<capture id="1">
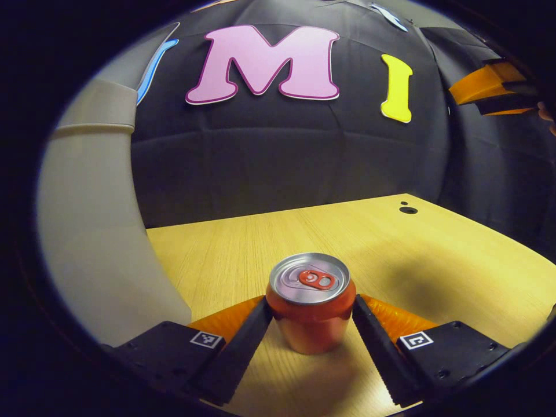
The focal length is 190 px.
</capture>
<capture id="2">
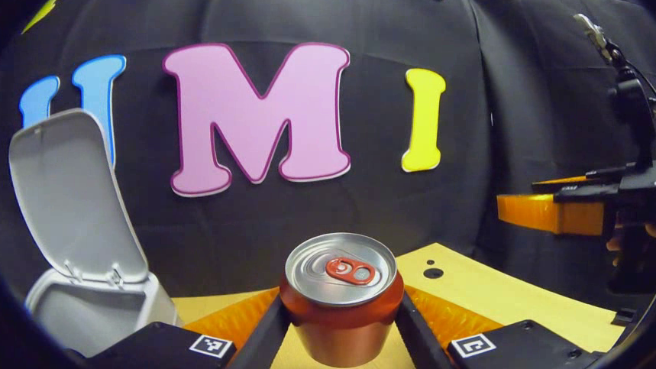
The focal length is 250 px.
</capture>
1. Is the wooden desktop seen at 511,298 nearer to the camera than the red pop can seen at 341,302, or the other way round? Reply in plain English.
The red pop can seen at 341,302 and the wooden desktop seen at 511,298 differ in depth, and the closer of them is the red pop can.
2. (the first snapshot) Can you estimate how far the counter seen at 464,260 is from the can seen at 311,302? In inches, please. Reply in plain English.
Straight-line distance, the can seen at 311,302 to the counter seen at 464,260: 13.9 inches.
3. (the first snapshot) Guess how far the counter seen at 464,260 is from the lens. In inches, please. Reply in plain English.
By my estimate, the counter seen at 464,260 is 7.9 inches from the camera.
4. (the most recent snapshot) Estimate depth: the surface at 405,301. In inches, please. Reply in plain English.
The z-distance from the camera to the surface at 405,301 is 4.4 inches.
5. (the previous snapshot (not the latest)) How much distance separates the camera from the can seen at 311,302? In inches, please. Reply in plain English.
Along the camera's viewing axis, the can seen at 311,302 is 3.7 inches out.
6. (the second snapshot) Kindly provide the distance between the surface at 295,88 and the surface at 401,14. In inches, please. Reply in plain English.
As the crow flies, the surface at 295,88 to the surface at 401,14 is 14.9 inches.
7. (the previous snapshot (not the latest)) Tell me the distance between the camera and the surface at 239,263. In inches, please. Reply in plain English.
By my estimate, the surface at 239,263 is 12.0 inches from the camera.
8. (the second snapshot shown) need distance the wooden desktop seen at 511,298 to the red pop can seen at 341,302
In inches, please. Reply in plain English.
The estimated distance from the red pop can seen at 341,302 to the wooden desktop seen at 511,298 is 24.6 inches.
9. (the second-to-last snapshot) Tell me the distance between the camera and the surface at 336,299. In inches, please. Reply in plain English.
By my estimate, the surface at 336,299 is 3.8 inches from the camera.
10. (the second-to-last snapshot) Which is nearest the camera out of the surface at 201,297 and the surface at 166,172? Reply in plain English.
Of the surface at 201,297 and the surface at 166,172, the lower depth value goes to the surface at 201,297.
